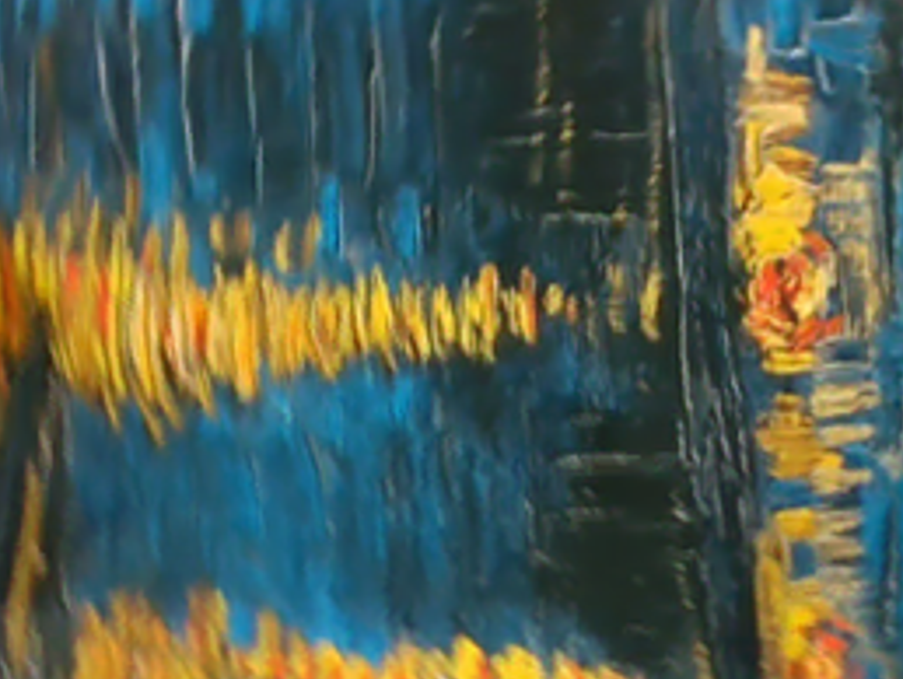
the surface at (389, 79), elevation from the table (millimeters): 0
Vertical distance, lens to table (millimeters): 423
